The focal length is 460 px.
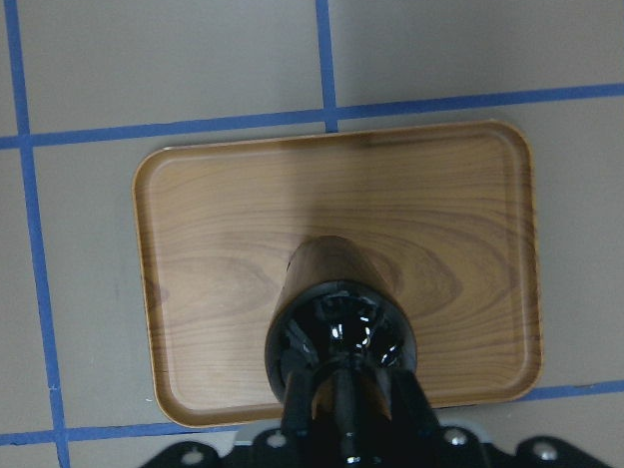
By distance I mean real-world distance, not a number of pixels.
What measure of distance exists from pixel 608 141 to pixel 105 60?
40.2cm

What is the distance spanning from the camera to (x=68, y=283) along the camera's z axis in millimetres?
371

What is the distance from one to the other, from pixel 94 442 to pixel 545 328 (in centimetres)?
38.2

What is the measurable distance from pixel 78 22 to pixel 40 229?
0.16 m

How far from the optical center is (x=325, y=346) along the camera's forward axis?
182 millimetres

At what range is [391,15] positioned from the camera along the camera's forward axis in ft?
1.17

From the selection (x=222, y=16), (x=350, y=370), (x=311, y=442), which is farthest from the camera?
(x=222, y=16)

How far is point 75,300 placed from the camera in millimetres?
372

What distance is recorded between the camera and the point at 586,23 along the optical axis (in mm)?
358

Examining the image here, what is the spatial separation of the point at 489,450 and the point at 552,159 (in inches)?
12.25

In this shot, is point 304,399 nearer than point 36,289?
Yes

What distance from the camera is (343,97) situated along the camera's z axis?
0.36 meters

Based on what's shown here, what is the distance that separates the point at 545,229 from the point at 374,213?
0.456ft

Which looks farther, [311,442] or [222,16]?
[222,16]

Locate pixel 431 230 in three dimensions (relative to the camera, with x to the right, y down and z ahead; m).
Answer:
(0.096, -0.003, 0.368)

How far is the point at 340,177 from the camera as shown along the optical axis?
36.4cm

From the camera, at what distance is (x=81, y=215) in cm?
36.7

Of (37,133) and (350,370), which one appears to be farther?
(37,133)

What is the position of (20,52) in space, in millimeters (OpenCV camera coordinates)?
(-226, -141, 358)

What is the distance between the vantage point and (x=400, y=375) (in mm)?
156

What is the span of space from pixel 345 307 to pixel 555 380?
28.1 cm

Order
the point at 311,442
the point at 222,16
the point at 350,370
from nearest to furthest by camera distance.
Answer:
the point at 311,442
the point at 350,370
the point at 222,16

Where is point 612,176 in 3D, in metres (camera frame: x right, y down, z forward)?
(0.241, -0.047, 0.367)
